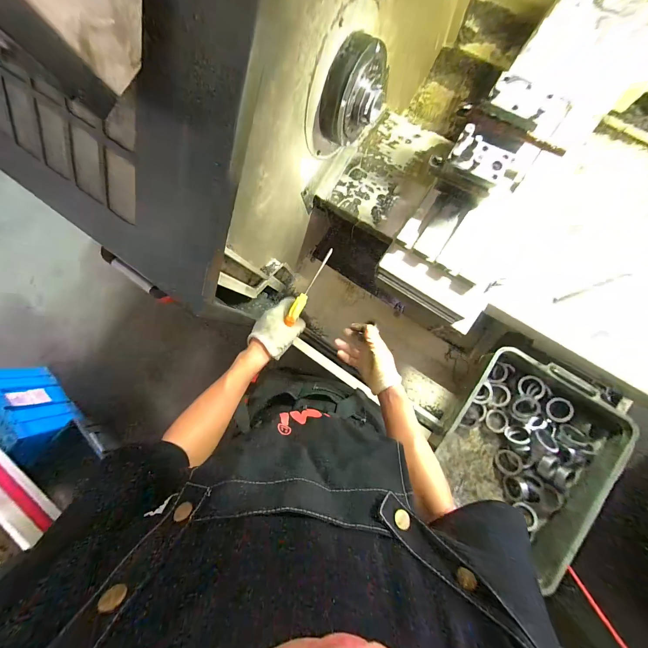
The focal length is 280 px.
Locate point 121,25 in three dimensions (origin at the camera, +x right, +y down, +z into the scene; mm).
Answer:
(-168, -247, 233)

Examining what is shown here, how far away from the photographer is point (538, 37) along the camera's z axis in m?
0.559

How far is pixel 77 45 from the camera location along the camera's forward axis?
0.215 m

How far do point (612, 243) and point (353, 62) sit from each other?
0.913 m

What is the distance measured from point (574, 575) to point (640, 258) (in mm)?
833

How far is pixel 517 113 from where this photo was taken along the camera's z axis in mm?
455

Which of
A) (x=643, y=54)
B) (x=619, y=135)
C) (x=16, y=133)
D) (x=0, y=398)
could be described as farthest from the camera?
(x=0, y=398)

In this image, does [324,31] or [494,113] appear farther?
[494,113]

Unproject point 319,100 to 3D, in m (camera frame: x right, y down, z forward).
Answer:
(-0.007, -0.387, 0.490)

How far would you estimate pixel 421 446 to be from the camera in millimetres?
469

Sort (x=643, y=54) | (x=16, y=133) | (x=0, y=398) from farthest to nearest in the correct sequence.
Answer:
(x=0, y=398), (x=643, y=54), (x=16, y=133)

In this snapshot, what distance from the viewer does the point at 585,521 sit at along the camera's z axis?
1.820 ft

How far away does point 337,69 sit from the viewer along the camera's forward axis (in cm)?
46.0

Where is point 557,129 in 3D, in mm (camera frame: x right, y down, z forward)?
(467, -388, 564)

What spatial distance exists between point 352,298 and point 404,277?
29.8cm

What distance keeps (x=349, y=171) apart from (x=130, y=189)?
19.01 inches

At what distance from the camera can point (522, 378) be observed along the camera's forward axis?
625 mm

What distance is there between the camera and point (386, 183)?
65.9cm

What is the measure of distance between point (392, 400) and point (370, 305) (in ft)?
1.344

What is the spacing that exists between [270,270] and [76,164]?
395mm

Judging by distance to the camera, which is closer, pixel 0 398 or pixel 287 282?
pixel 287 282

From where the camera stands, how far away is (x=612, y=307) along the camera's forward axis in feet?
2.610

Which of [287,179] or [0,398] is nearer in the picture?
[287,179]
